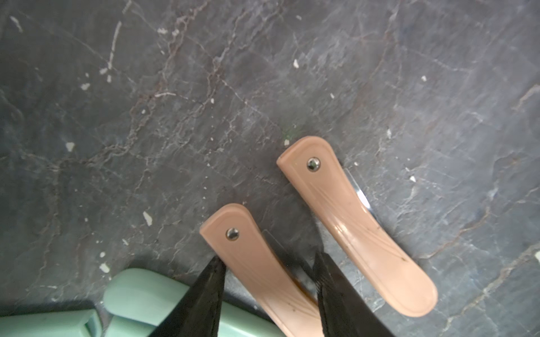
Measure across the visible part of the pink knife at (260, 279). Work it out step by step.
Physical size ≈ 1.8 cm
Endpoints: (247, 290), (281, 264)
Apparent size = √((281 − 247)² + (290 − 264)²) = 43 px
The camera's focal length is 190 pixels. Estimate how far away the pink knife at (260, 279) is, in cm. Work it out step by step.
Depth = focal length × physical size / apparent size = 190 × 1.8 / 43 = 8.0 cm
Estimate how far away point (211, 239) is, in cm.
8.2
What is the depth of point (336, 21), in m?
0.07
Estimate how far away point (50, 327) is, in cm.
9.3
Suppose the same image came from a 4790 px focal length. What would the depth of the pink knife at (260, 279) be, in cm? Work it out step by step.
Depth = focal length × physical size / apparent size = 4790 × 1.8 / 43 = 200.5 cm
